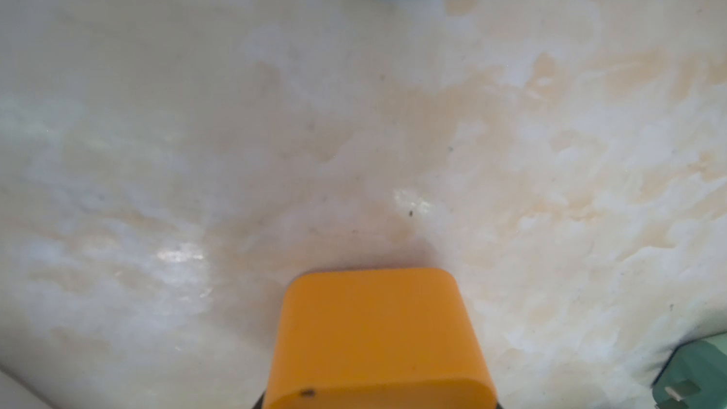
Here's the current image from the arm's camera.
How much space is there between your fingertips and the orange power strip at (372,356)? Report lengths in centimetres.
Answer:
4 centimetres.
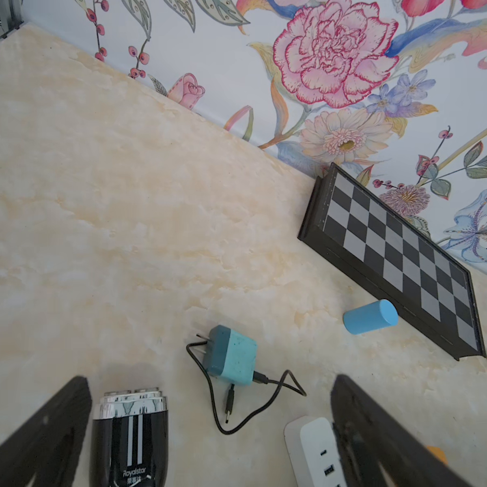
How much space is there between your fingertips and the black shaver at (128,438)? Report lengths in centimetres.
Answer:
14 centimetres.
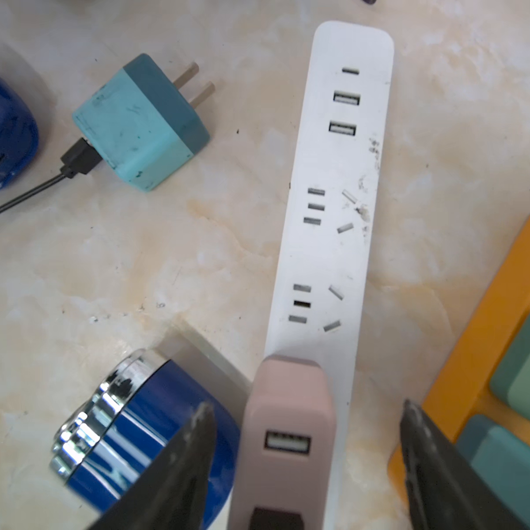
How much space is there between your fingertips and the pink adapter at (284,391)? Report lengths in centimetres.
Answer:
2 centimetres.
